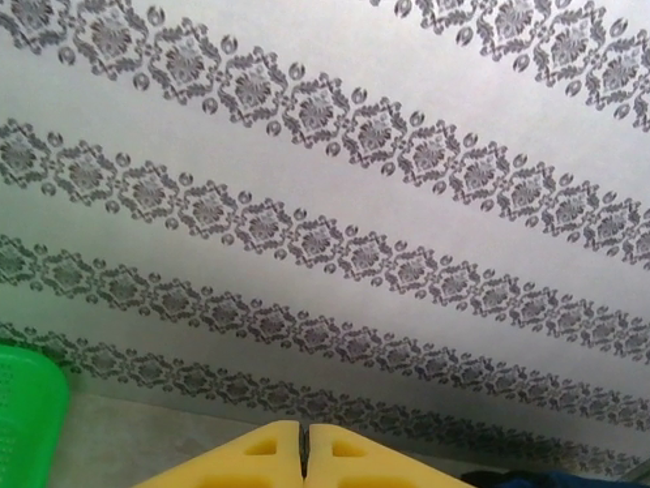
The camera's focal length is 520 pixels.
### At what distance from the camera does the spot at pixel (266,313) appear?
The camera is 61.3cm from the spot at pixel (266,313).

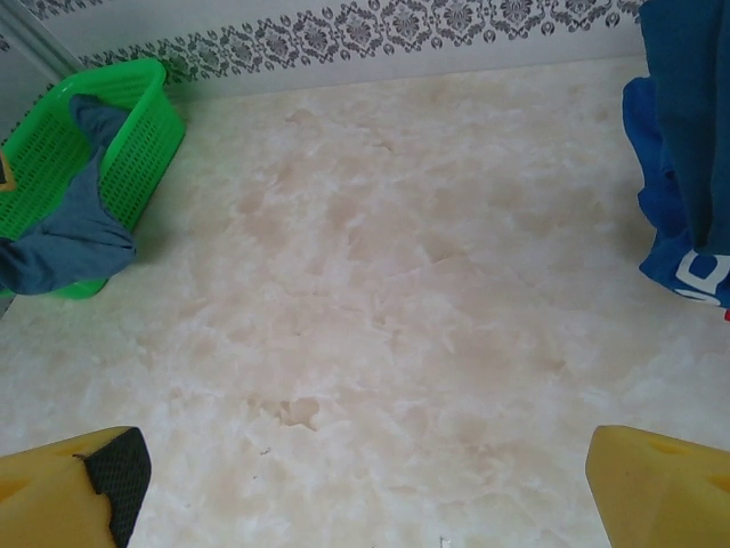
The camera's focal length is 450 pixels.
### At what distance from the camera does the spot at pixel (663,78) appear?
The camera is 28.5cm from the spot at pixel (663,78).

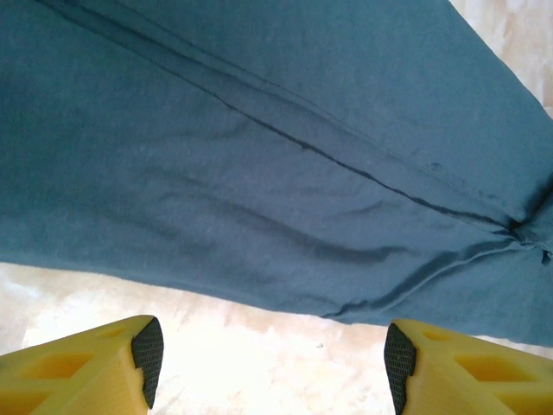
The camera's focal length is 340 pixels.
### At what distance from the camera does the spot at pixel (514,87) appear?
The camera is 29.4cm from the spot at pixel (514,87).

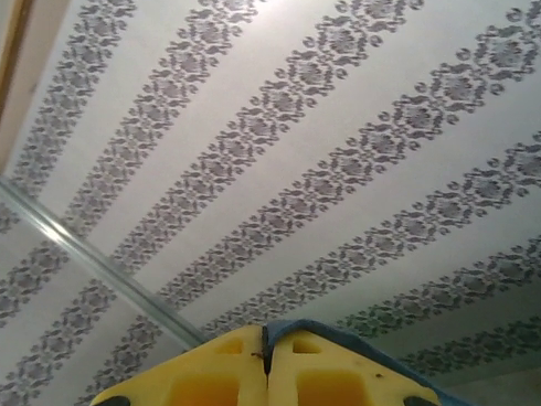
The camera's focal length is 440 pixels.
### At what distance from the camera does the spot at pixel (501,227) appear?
The camera is 59.6cm from the spot at pixel (501,227).

